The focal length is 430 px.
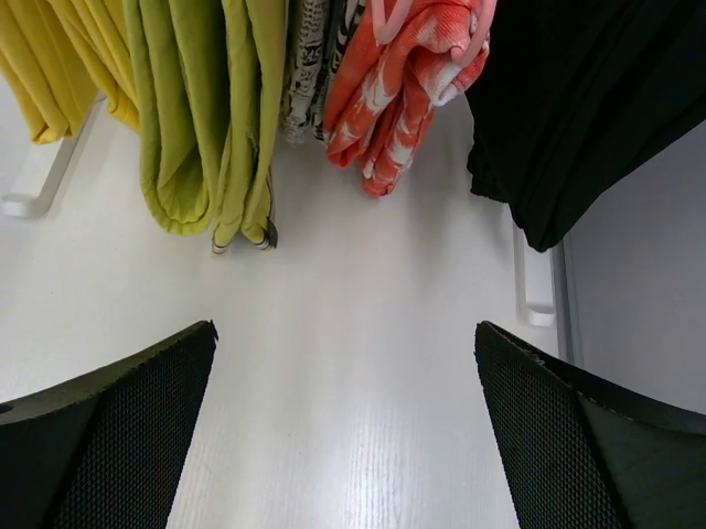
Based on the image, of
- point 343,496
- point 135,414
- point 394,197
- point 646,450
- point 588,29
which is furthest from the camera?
point 394,197

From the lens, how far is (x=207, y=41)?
21.1 centimetres

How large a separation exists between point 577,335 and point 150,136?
1.493 feet

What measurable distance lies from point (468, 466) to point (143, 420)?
379 mm

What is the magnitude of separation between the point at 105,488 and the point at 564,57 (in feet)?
0.92

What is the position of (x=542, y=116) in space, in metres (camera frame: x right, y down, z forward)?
(0.115, -0.092, 0.261)

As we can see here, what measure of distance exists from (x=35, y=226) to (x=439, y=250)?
1.379 feet

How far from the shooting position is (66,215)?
440 millimetres

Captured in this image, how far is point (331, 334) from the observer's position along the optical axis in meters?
0.43

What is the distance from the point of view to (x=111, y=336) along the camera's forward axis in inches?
15.97

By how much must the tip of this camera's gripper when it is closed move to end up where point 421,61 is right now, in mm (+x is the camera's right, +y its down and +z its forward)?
(36, -118, 54)

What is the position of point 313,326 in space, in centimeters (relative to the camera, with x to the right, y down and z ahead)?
(-3.9, 5.9, 43.4)

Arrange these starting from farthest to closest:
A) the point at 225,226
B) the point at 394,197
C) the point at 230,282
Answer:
the point at 394,197
the point at 230,282
the point at 225,226

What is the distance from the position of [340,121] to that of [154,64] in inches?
5.50

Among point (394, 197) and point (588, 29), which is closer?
point (588, 29)

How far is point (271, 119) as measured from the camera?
0.834ft

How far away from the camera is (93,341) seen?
15.84 inches

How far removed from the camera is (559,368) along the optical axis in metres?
0.10

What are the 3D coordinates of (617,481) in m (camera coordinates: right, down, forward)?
(0.044, 0.036, 0.072)

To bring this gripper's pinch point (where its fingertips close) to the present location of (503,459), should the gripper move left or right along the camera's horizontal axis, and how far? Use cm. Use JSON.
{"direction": "right", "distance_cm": 4.7}

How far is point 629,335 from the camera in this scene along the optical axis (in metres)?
0.46

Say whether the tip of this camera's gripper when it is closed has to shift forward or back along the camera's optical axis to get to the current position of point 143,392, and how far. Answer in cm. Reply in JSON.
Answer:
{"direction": "back", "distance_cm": 5.0}

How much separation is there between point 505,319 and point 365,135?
26.3cm

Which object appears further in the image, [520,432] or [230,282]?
[230,282]

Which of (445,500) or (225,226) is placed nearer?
(225,226)

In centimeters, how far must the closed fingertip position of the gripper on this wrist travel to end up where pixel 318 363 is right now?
28.4

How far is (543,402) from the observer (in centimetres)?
9.9
